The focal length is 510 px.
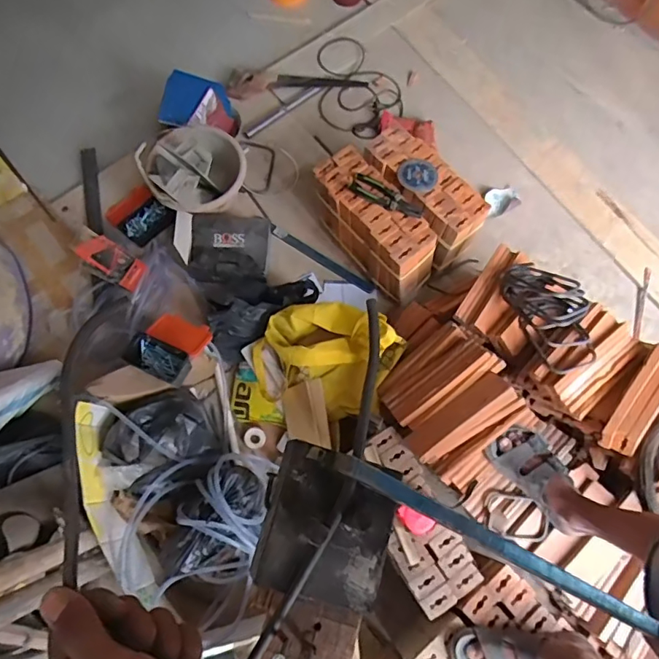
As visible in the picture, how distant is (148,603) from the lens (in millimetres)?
997

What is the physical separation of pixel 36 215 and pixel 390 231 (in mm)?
993

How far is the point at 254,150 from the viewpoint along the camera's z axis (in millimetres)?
1526

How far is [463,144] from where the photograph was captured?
1520 millimetres

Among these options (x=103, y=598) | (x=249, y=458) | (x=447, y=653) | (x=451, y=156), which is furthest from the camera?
(x=451, y=156)

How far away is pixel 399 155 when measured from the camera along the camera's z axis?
4.218ft

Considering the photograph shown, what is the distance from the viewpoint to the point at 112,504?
41.19 inches

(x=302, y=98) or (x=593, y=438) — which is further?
(x=302, y=98)

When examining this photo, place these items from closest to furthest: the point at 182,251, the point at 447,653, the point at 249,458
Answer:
the point at 447,653
the point at 249,458
the point at 182,251

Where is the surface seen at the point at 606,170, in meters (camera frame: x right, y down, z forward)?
(0.840, -0.480, 1.533)

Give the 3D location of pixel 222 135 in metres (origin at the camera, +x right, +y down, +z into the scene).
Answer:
(-0.278, -0.506, 1.319)

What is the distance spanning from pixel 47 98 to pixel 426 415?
61.19 inches

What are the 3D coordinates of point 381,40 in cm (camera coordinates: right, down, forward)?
(17.0, -94.4, 165.4)

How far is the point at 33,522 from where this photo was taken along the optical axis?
3.724 feet

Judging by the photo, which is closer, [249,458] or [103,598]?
[103,598]

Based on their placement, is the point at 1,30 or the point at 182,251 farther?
the point at 1,30

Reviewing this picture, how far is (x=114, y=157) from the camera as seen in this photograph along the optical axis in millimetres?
1521

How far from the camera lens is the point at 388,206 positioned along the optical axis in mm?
1228

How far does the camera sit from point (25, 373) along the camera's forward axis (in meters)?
1.214

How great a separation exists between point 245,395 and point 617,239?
1137 mm

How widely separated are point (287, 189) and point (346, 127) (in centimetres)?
27.4

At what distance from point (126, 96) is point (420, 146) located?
3.117 ft

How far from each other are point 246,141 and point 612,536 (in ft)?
4.425
